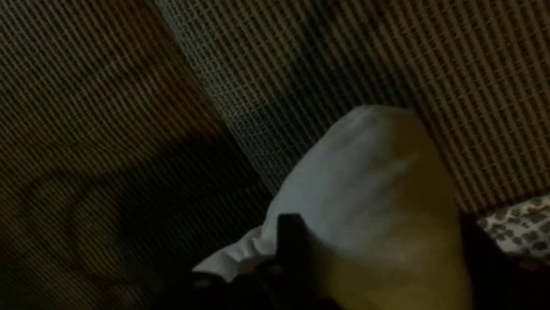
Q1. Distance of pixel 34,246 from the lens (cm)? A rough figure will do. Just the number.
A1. 40

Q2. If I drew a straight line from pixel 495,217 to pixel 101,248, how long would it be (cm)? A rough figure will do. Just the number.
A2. 29

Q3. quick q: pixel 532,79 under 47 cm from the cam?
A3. yes

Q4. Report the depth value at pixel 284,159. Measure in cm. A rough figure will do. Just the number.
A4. 31

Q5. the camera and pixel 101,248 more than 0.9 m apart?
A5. no

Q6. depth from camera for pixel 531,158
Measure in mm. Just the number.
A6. 265

